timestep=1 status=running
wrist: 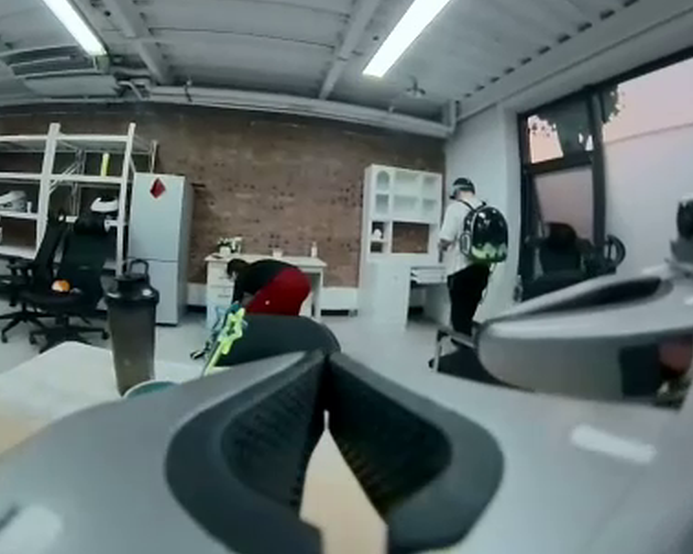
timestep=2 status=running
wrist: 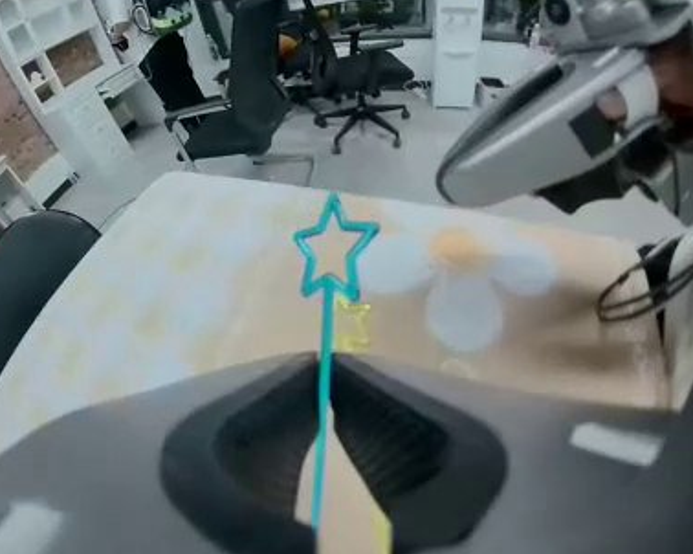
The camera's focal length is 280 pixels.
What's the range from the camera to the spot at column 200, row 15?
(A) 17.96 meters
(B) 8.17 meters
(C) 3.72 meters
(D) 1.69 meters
(D) 1.69 meters
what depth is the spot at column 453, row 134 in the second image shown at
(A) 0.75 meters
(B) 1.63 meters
(B) 1.63 meters
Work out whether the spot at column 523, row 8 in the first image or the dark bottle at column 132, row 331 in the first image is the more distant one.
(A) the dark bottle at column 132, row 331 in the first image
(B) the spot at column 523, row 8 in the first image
(B) the spot at column 523, row 8 in the first image
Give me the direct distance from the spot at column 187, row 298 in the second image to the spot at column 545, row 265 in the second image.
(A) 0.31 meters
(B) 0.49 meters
(A) 0.31 meters
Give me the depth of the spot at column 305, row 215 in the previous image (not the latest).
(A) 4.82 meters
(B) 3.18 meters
(B) 3.18 meters
